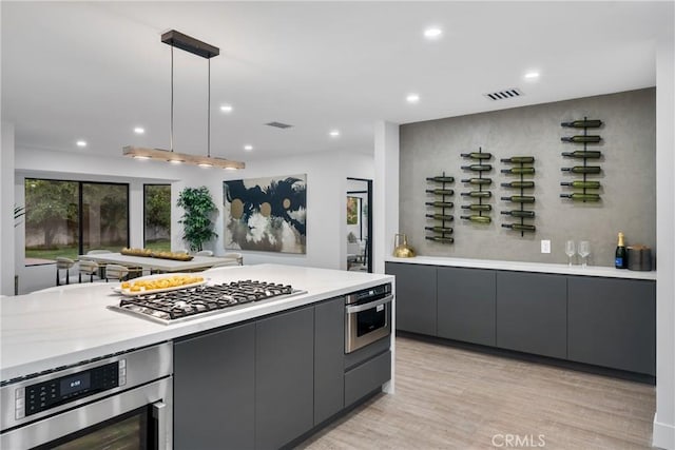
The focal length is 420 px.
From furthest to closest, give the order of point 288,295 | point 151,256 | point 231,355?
point 151,256
point 288,295
point 231,355

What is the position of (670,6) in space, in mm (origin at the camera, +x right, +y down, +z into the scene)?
(1856, -1218, 2361)

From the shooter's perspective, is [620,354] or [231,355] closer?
[231,355]

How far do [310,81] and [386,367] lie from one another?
2461 mm

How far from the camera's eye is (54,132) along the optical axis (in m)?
5.95

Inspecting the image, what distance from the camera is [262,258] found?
29.3ft

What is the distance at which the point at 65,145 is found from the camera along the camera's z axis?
712 cm

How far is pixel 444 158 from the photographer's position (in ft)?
16.5

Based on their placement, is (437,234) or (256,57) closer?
(256,57)

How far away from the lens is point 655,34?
2701mm

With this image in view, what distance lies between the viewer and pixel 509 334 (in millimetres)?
4145

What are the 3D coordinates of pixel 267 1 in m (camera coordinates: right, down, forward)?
(-0.38, -1.22, 2.30)

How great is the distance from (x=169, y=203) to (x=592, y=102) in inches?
356

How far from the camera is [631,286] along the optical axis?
139 inches

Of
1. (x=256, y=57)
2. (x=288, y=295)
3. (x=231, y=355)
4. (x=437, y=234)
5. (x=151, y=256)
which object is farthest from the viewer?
(x=151, y=256)

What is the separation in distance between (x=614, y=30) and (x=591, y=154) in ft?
5.41

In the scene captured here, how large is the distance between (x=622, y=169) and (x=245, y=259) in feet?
23.2

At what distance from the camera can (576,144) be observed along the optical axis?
13.7 feet

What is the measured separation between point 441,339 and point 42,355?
406 centimetres

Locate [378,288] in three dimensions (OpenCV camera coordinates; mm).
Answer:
(302, 470, 3145)

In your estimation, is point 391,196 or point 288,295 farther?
point 391,196

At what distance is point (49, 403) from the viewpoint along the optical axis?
1.40 metres

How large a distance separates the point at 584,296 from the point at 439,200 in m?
1.88
